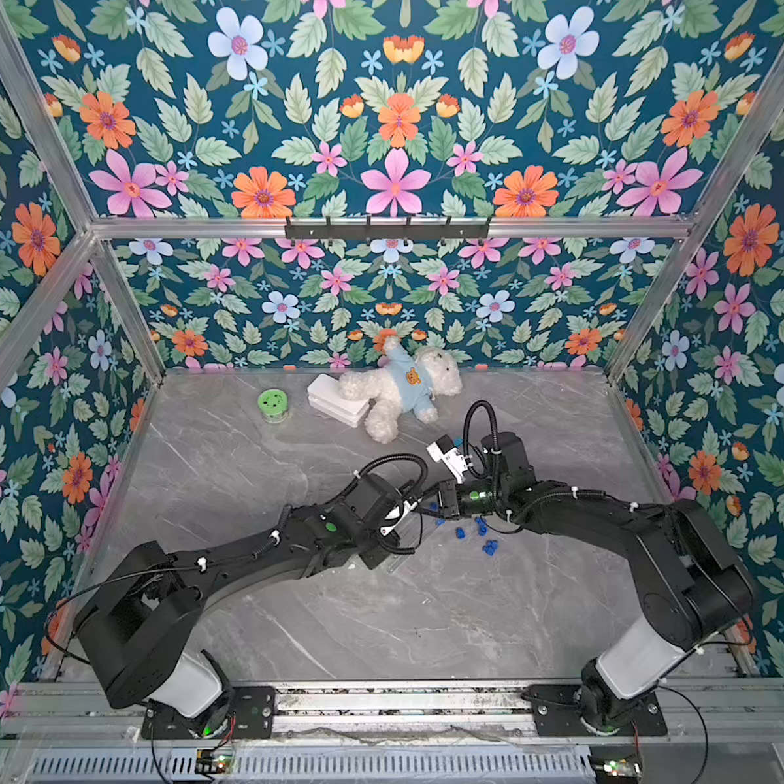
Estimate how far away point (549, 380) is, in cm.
121.7
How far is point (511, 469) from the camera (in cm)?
74.8
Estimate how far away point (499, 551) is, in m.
0.93
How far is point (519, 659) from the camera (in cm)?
80.6
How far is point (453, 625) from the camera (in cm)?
84.3
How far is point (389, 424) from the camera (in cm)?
103.8
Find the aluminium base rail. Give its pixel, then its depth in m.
(38, 711), 0.769 m
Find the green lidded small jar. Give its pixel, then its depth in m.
(273, 402), 1.098 m
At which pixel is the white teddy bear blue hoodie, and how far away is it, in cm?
(404, 382), 109.3 cm
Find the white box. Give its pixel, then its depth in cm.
(326, 395), 111.7 cm
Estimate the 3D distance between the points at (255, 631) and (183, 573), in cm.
43.9
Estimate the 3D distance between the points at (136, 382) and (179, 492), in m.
0.34
